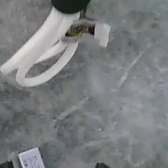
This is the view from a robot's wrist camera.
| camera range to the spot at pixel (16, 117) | 26 centimeters |
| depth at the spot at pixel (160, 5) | 32 centimeters |
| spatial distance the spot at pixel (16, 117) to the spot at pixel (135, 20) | 14 centimeters |
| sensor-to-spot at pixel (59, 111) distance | 27 centimeters |
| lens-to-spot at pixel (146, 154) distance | 27 centimeters |
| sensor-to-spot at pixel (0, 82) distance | 27 centimeters |
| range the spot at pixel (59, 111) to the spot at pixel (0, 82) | 5 centimeters |
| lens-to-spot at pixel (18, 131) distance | 26 centimeters |
